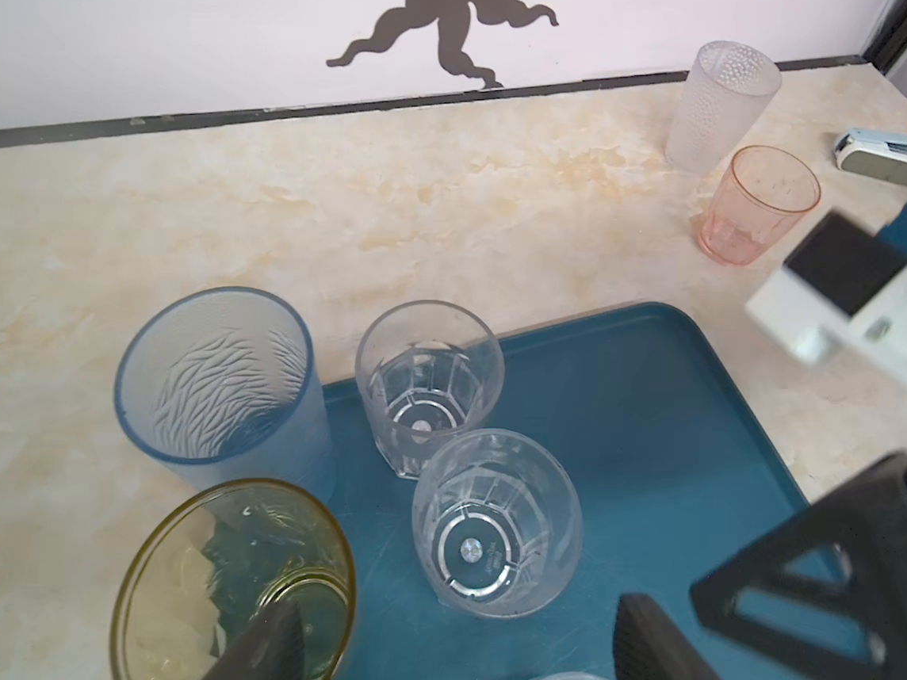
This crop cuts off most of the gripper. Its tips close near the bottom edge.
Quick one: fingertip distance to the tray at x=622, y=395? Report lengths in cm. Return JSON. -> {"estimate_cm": 33.5}
